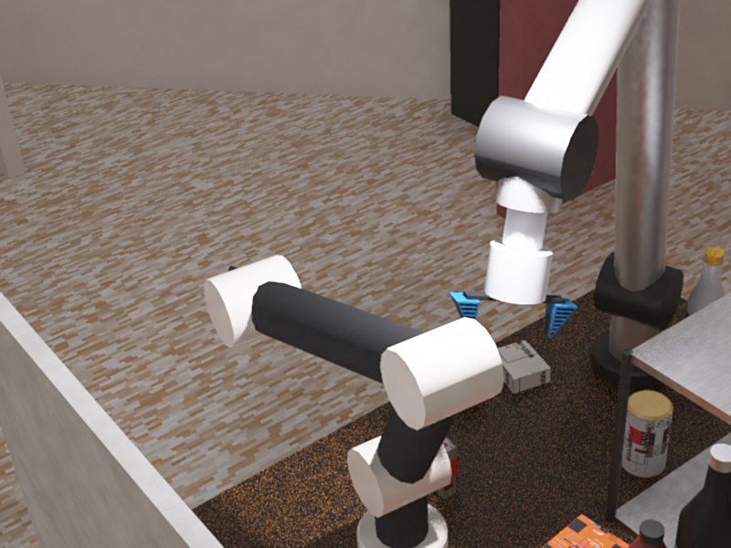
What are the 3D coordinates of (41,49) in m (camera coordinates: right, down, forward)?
(-1.422, -0.985, 4.730)

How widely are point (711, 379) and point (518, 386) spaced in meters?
0.496

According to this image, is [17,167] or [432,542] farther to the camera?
[17,167]

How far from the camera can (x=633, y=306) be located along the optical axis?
1.711m

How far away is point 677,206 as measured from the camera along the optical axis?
3.659 metres

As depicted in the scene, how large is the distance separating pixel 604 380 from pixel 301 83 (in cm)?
300.1

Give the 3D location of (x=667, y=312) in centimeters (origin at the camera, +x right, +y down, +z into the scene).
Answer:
(48.4, 6.2, 172.7)

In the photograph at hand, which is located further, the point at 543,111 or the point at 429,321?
the point at 429,321

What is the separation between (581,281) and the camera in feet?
10.899

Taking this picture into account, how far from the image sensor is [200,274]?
3.471 metres

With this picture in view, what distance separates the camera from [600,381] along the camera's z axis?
1811mm

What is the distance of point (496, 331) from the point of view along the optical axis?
3.134 m

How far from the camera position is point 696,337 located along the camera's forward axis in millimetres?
1401

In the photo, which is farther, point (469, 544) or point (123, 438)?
point (469, 544)

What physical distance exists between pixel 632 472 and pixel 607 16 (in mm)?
702

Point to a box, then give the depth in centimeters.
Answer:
(523, 366), 180.4 centimeters

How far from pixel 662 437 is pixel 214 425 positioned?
154.4 cm

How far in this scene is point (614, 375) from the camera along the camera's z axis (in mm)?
1784
